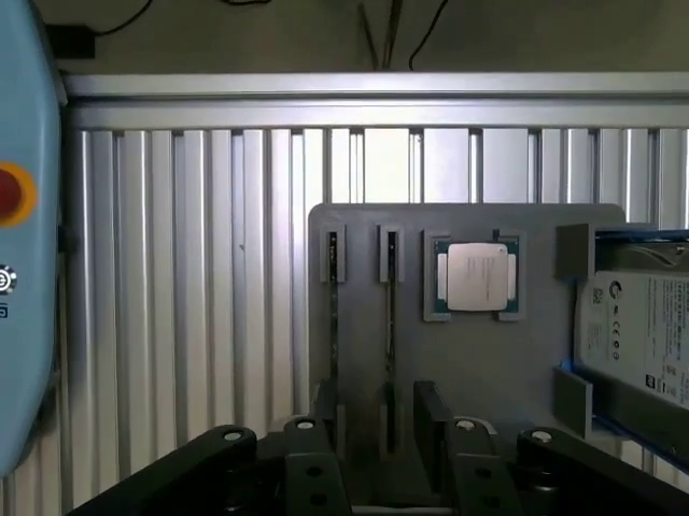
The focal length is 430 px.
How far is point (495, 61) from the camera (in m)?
1.101
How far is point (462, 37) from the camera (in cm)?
110.4
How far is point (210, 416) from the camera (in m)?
0.289
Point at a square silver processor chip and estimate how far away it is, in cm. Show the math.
Position in the image: (477, 266)
Opposite edges: (478, 243), (478, 311)
Size in the image = 311 − 243 = 68 px
Real size ≈ 4.2 cm
Distance from the camera = focal length × real size ÷ size in the image = 430 × 4.2 ÷ 68 = 26.6 cm
